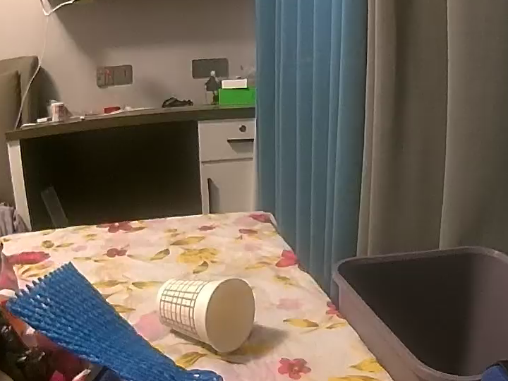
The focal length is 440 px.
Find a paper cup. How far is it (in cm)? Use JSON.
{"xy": [215, 312], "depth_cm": 37.1}
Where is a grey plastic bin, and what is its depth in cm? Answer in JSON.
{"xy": [434, 315], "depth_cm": 53.7}
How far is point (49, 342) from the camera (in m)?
0.275
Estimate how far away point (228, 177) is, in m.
1.573
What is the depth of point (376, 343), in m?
0.375
